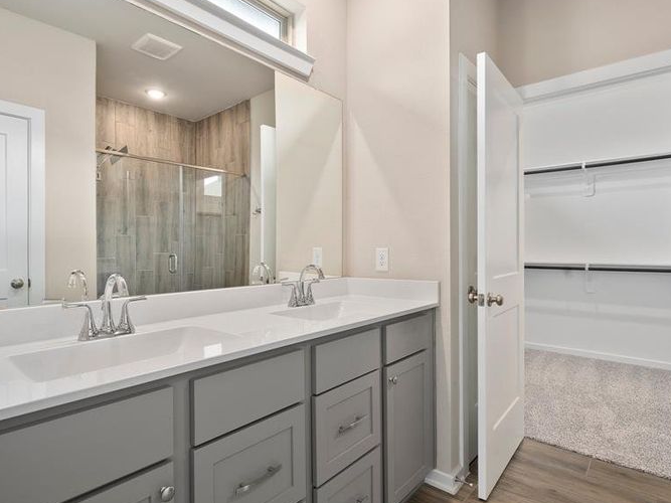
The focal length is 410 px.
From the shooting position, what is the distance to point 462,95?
2.07 metres

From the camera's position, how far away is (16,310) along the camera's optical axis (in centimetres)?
112

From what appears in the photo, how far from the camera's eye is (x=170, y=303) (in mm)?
1493

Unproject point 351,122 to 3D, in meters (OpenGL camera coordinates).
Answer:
(0.09, 0.75, -2.37)

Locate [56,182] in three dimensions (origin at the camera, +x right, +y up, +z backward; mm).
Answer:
(-869, 214, -1225)

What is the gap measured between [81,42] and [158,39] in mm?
290

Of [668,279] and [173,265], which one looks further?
[668,279]

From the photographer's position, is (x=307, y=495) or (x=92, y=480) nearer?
(x=92, y=480)

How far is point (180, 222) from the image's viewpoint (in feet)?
5.07

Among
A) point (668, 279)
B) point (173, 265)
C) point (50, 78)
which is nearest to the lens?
point (50, 78)

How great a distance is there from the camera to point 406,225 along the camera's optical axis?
6.99ft

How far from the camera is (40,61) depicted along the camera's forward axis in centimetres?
119

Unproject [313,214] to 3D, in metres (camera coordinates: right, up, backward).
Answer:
(-0.12, 0.20, -2.19)

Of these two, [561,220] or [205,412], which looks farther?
[561,220]

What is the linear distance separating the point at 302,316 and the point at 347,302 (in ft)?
1.13

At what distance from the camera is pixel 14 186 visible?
1.13 metres

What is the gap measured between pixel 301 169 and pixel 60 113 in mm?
1127

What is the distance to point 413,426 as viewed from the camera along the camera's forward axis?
184 centimetres

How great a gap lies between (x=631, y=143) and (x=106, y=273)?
4430 millimetres

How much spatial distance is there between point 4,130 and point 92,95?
0.98 ft

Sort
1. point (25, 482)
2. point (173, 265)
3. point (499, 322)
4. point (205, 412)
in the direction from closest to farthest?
point (25, 482), point (205, 412), point (173, 265), point (499, 322)

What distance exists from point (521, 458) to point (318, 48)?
8.17 feet

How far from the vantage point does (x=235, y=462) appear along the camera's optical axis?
3.50ft
